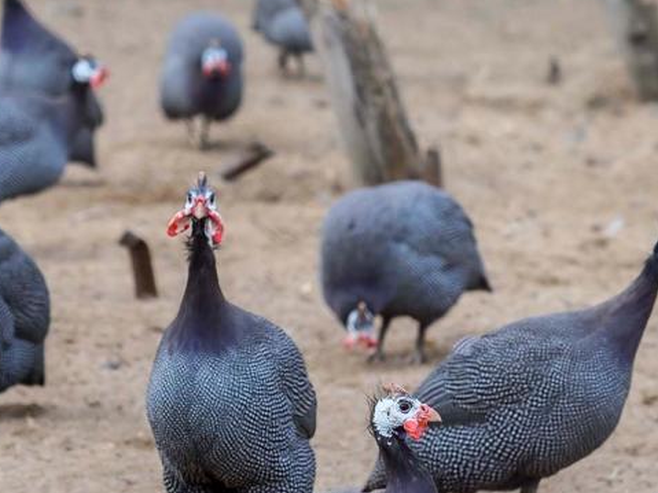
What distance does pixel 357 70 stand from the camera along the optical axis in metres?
20.8

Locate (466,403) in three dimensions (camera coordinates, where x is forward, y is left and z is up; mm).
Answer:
(13024, -348, -397)

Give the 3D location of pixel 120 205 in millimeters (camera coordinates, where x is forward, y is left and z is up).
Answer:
(21752, 883, 174)

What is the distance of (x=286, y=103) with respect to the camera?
84.7 feet

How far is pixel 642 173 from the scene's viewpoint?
22.5 metres

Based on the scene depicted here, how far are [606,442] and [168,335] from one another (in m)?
2.46

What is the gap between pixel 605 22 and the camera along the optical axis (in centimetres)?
2922

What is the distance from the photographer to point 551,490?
14672 millimetres

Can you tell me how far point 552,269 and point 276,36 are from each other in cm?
735

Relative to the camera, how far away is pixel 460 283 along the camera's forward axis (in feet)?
55.3

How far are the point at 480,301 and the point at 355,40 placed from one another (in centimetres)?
235

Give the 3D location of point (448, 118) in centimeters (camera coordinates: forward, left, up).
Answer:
(2454, -57, 61)

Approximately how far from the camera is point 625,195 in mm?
21803

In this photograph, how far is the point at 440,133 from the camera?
78.3 ft

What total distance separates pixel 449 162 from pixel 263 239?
2.51 m

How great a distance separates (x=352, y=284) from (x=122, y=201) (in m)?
5.21

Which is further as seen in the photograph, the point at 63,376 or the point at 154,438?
the point at 63,376

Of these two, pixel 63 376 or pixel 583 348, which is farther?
pixel 63 376

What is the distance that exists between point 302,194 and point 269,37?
480 centimetres

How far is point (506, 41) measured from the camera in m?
28.6
